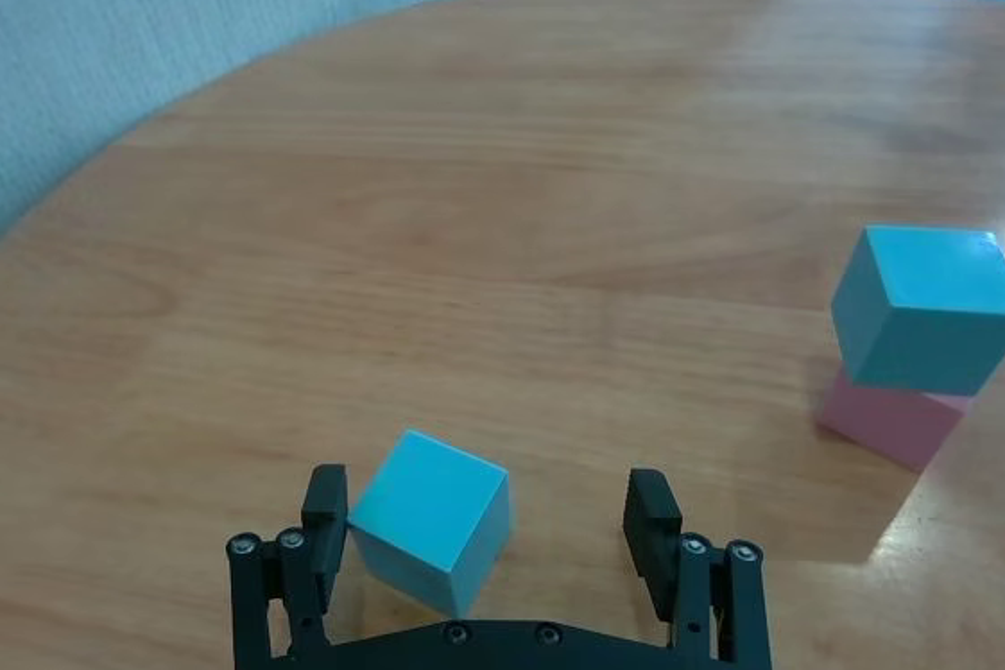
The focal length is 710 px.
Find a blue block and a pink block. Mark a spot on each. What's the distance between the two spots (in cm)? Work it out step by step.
Blue block: at (927, 307), depth ≈ 16.0 cm
Pink block: at (900, 423), depth ≈ 18.9 cm
Gap across the image ≈ 3.4 cm
Depth gap = 18.9 − 16.0 = 2.9 cm
Distance = √(gap across the image² + depth gap²) = √(3.4² + 2.9²) = 4.5 cm
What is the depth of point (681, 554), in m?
0.142
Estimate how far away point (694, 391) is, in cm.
22.4
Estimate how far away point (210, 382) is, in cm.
25.0
